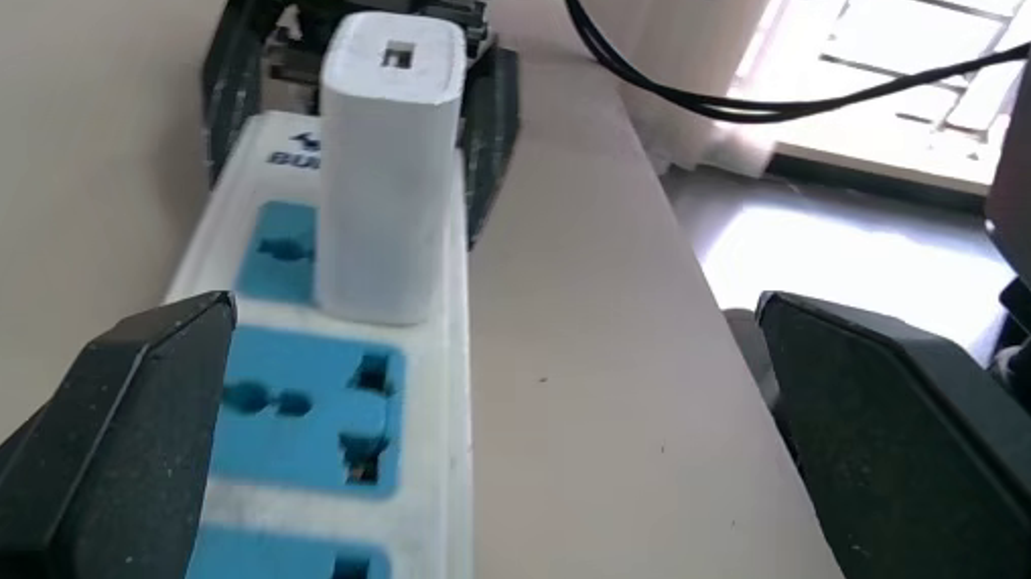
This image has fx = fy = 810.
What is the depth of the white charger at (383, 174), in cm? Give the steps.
True size ≈ 6.2 cm
Opposite edges: (371, 321), (398, 15)
Size in pixels = √((398 − 371)² + (321 − 15)²) = 307 px
Depth = focal length × true size ÷ size in pixels = 810 × 6.2 ÷ 307 = 16.4 cm
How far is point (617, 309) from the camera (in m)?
0.23
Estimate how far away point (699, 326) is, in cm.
22.5
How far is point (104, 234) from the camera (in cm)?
21.8
